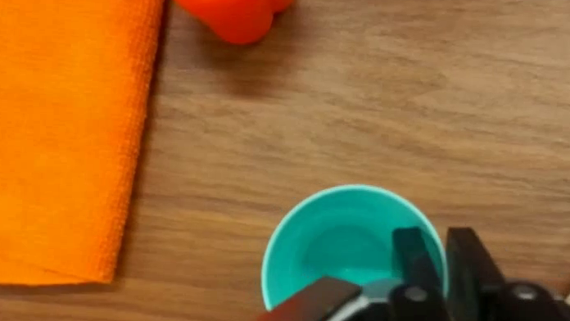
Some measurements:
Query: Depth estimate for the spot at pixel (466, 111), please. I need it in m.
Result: About 0.235 m
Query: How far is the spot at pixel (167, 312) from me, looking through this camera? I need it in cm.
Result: About 23.3 cm
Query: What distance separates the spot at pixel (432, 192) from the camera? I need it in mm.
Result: About 231 mm
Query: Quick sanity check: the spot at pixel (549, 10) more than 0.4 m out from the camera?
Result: No
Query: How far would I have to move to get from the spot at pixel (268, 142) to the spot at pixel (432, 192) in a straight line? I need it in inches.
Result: About 2.7 in
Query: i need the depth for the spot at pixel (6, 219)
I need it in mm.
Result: About 230 mm
